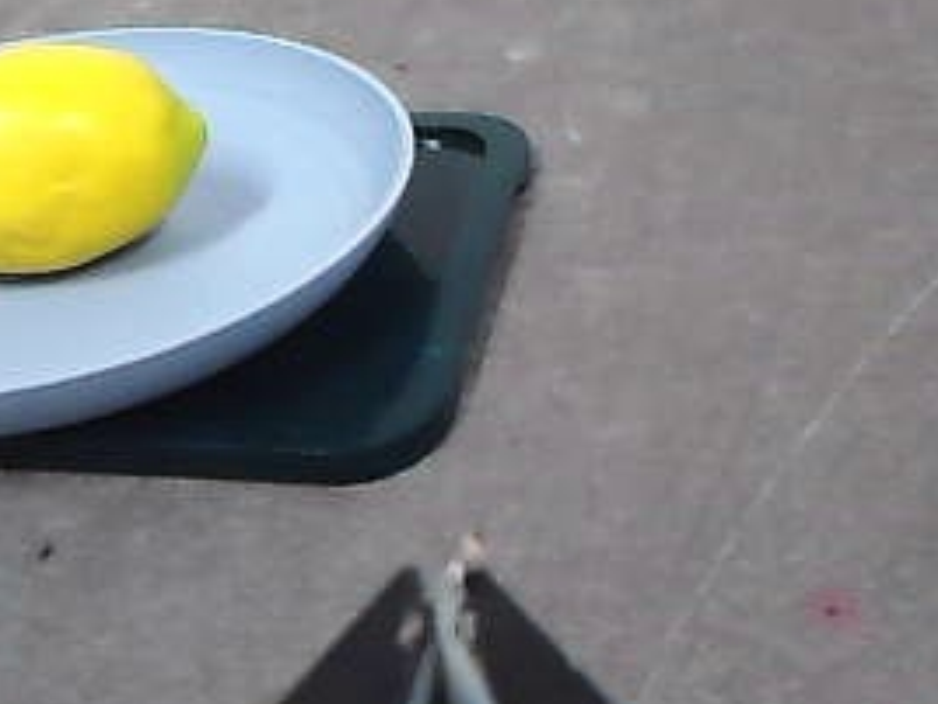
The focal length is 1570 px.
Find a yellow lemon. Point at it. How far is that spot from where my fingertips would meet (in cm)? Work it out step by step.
Where the fingertips would meet: at (453, 682), depth ≈ 12.3 cm
Yellow lemon: at (29, 159), depth ≈ 38.4 cm
Forward = object depth − fingertip depth = 38.4 − 12.3 = 26.1 cm
Right of the fingertips ≈ -10.1 cm
Down from the fingertips ≈ -6.5 cm
Straight-line distance = √(forward² + right² + down²) = √(26.1² + (-10.1)² + (-6.5)²) = 28.7 cm
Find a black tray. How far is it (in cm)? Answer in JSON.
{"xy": [337, 404], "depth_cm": 36.3}
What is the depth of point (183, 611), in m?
0.319
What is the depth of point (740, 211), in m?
0.432
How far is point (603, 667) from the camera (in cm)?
29.6
